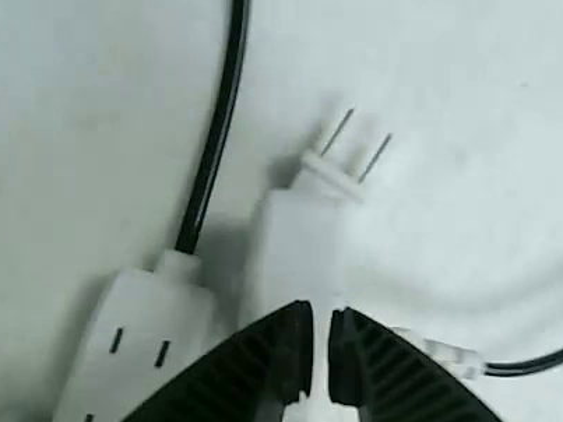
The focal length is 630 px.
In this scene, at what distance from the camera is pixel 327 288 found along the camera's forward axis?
169 millimetres

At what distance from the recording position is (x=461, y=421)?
0.095 meters

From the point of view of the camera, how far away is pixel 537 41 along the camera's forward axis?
18.6 centimetres

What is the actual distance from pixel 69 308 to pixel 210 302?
1.66 inches

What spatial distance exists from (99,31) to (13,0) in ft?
0.090

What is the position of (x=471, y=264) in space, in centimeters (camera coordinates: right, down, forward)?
(5.5, 1.6, 18.0)

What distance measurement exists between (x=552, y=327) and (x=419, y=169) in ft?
0.195

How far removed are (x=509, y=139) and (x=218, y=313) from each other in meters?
0.099

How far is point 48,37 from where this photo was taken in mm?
197

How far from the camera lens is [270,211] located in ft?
0.570

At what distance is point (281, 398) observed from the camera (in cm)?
11.7

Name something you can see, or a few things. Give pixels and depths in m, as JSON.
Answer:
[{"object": "white outlet socket", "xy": [127, 358], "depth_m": 0.173}, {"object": "white two-prong plug", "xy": [299, 236], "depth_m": 0.172}]

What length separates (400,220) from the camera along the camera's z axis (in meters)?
0.183

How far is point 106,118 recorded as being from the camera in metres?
0.194

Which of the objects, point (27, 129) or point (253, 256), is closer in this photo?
point (253, 256)

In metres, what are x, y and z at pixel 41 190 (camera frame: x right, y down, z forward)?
(-0.070, -0.006, 0.193)
